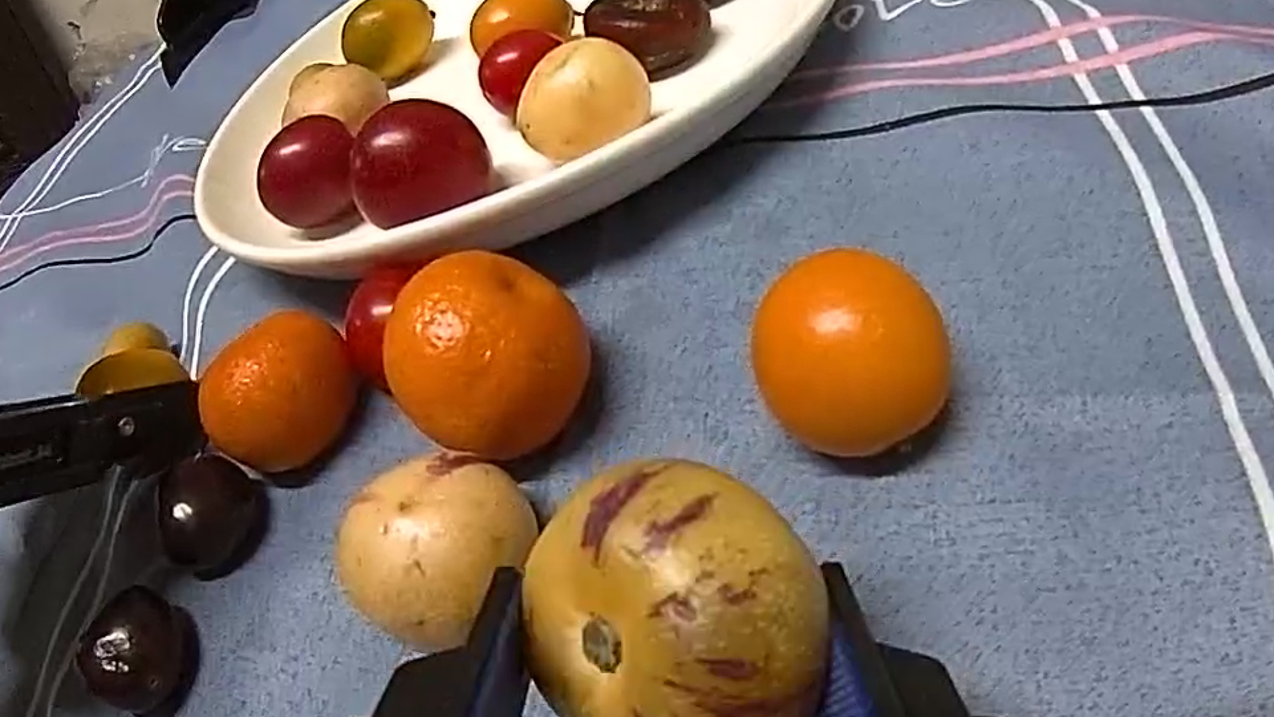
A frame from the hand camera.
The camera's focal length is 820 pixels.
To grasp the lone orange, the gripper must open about 3.6 cm.
